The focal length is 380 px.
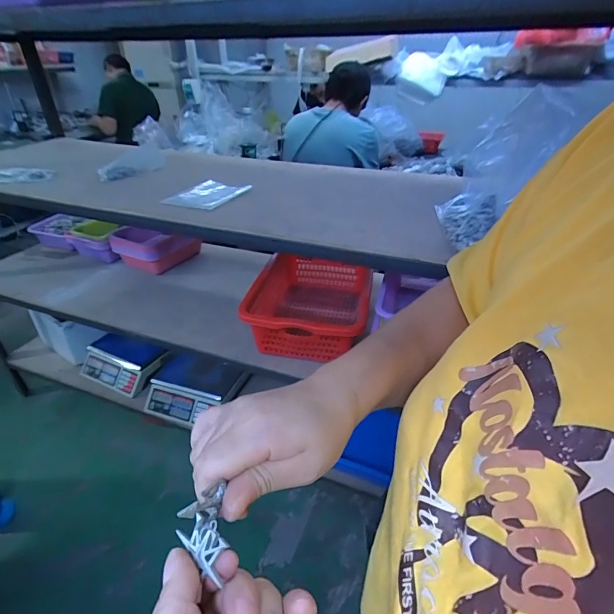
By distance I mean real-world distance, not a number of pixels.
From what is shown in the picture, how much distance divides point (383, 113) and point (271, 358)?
1.37m

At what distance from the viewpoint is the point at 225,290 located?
1.28 meters

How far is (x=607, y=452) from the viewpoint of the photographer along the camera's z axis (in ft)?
0.41

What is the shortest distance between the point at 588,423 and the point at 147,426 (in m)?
1.54

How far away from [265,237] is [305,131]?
65.9 centimetres

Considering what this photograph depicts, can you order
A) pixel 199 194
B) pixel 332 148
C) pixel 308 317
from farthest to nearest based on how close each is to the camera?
pixel 332 148
pixel 308 317
pixel 199 194

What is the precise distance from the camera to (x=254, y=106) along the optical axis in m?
1.67

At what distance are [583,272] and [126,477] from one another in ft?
4.88

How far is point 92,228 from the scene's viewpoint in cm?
140.3

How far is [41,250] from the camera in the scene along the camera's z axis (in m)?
1.64

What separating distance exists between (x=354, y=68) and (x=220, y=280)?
2.751ft

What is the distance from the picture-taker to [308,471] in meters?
0.22

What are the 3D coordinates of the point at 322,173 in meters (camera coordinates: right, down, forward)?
(0.044, -0.388, 1.102)

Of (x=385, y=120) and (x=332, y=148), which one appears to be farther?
(x=385, y=120)

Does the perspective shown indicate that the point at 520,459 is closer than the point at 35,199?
Yes

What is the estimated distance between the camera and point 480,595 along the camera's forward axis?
0.14m

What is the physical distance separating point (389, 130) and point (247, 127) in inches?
26.93

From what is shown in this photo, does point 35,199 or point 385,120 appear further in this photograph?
point 385,120

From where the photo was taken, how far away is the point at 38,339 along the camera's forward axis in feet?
5.64

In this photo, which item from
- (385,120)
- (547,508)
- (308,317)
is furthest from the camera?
(385,120)

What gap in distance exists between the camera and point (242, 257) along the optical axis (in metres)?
1.45

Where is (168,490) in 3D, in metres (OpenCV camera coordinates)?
(-0.476, 0.630, 1.306)

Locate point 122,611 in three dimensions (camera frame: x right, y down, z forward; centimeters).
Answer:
(-49.1, 81.1, 101.1)
